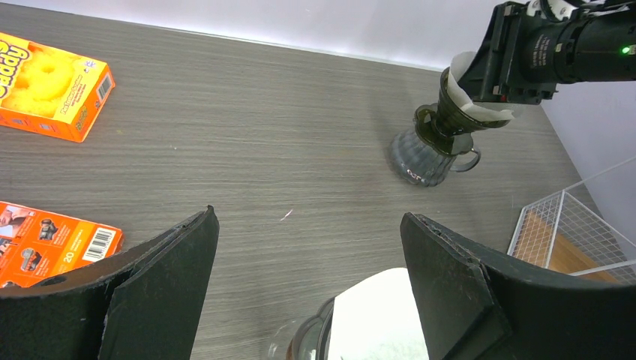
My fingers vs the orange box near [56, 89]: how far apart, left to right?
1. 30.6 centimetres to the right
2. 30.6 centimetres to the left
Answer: 2.
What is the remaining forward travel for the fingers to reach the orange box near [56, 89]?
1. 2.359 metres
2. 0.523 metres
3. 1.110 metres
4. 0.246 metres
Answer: 4.
